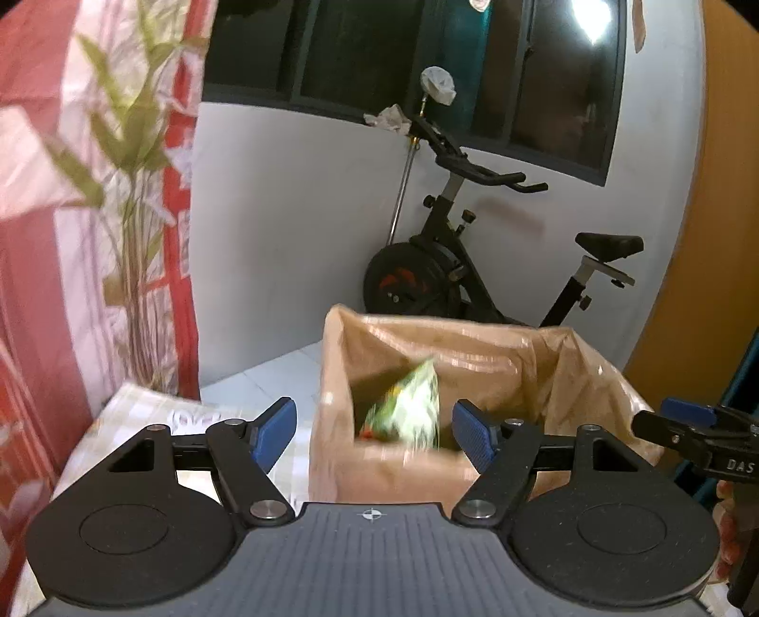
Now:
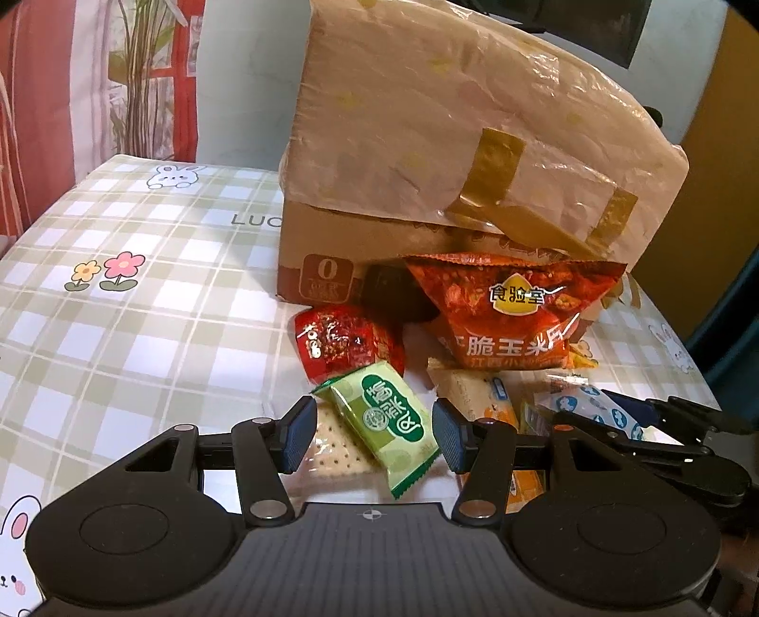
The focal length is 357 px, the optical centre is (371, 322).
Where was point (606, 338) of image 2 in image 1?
hidden
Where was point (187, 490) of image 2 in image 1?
on the gripper
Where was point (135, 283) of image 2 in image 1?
hidden
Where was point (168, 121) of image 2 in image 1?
[169, 329]
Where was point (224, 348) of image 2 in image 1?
out of view
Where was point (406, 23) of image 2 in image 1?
[420, 483]
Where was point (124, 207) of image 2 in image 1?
hidden
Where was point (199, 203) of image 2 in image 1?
hidden
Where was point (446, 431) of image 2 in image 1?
on the gripper
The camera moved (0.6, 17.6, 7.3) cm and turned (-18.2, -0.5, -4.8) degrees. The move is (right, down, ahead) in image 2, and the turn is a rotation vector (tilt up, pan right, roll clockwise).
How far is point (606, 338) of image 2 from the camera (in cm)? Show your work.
Same point in image 1: hidden, so can't triangulate
Depth ≈ 33.9 cm
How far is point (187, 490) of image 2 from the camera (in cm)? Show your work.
Same point in image 1: it moves with the camera, so can't triangulate
Depth ≈ 6.1 cm
